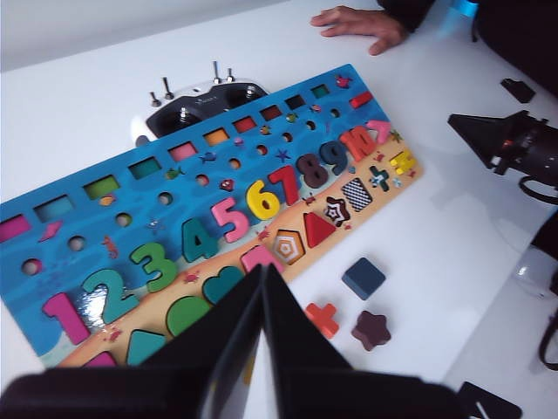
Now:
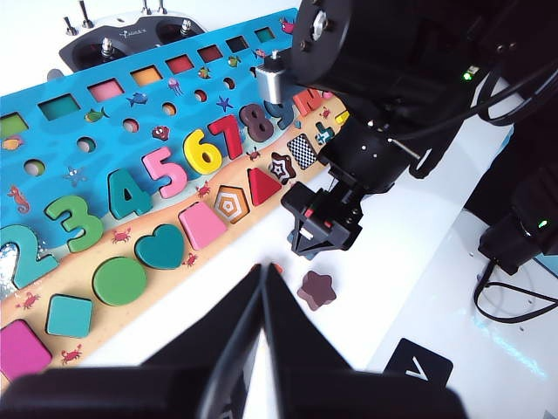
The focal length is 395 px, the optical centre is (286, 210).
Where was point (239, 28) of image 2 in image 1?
[297, 88]
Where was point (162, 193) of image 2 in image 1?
[227, 238]
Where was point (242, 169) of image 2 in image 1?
[299, 214]
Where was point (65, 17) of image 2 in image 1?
[151, 92]
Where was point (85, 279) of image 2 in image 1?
[160, 316]
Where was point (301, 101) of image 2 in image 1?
[354, 148]
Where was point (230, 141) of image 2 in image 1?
[288, 189]
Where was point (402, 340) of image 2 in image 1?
[464, 383]
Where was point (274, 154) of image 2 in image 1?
[329, 199]
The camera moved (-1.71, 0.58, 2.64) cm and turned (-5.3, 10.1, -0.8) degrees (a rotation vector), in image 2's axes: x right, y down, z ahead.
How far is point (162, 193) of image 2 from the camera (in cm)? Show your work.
Same point in image 1: (227, 238)
Lens distortion: small
With the camera's turn undone = (227, 238) rotated by (5.3, -10.1, 0.8) degrees = (153, 200)
Shift in x = 153 - 162 = -9 px, too small to triangulate
Depth ≈ 32.9 cm
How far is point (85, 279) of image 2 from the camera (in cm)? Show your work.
Same point in image 1: (160, 316)
Lens distortion: small
With the camera's turn undone = (160, 316) rotated by (5.3, -10.1, 0.8) degrees = (80, 282)
Shift in x = 80 - 85 = -5 px, too small to triangulate
Depth ≈ 28.0 cm
